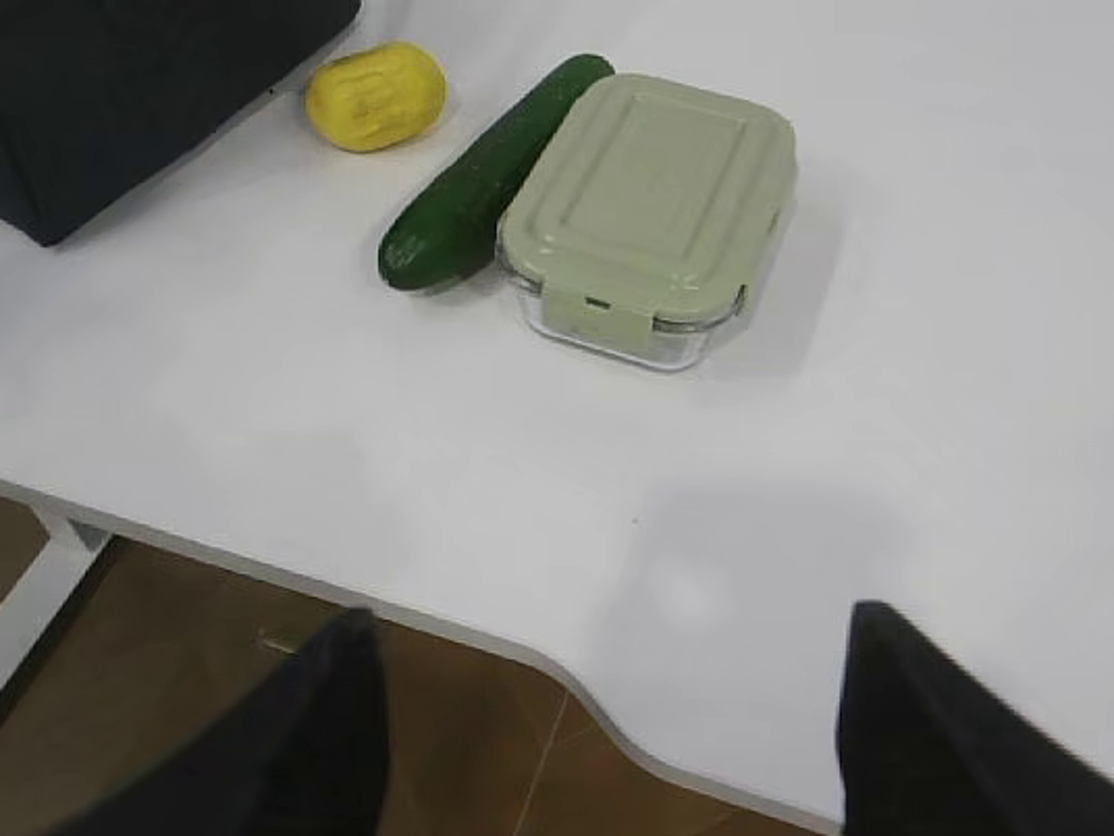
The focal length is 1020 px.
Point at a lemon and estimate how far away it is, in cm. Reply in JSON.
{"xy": [373, 98], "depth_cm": 49.1}
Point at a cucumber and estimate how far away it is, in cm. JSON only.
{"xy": [441, 238], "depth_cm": 43.7}
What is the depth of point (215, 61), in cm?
48.6
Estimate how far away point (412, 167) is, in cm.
51.0
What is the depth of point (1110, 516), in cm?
40.7
